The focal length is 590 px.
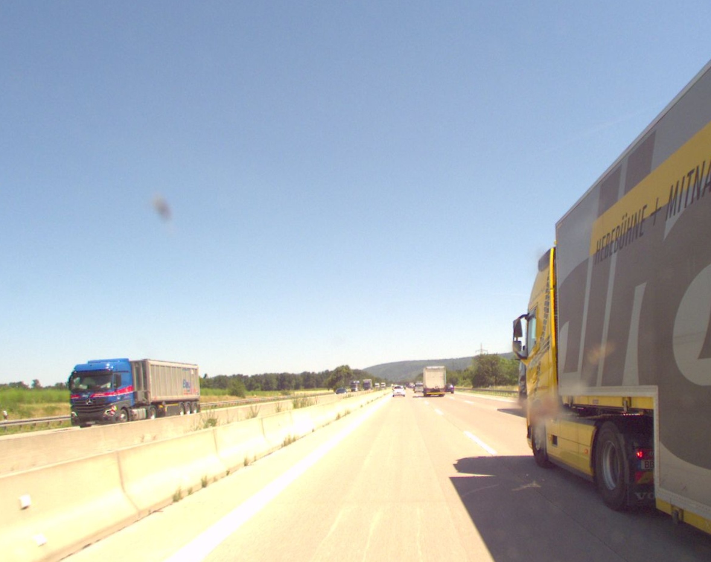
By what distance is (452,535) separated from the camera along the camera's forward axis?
18.4 ft

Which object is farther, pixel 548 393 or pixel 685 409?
pixel 548 393

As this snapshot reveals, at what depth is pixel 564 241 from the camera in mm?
8931

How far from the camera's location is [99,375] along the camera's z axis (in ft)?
109

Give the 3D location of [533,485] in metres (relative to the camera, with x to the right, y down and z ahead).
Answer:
(2.62, 2.95, 8.03)

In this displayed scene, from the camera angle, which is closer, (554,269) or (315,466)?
(554,269)

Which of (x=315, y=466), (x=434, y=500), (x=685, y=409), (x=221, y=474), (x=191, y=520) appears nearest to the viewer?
(x=685, y=409)

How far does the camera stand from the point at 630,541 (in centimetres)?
504

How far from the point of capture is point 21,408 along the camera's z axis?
4942 centimetres

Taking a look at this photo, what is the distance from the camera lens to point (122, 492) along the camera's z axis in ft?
22.2

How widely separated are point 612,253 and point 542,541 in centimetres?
339

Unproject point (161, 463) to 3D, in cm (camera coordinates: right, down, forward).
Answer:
(-269, 253, 807)

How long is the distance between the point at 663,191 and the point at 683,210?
47cm

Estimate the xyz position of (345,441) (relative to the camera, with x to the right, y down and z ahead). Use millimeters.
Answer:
(-245, 4357, 15546)

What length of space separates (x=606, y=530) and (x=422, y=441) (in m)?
9.80

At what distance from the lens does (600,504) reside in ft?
21.7

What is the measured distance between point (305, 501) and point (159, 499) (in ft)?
6.11

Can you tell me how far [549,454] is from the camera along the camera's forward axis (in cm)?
940

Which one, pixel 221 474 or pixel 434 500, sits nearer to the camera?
pixel 434 500

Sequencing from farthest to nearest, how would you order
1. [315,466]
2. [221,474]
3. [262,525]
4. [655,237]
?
[315,466]
[221,474]
[262,525]
[655,237]

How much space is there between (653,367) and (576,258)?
2955mm

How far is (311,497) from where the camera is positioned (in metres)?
7.69

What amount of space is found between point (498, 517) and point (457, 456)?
18.5ft
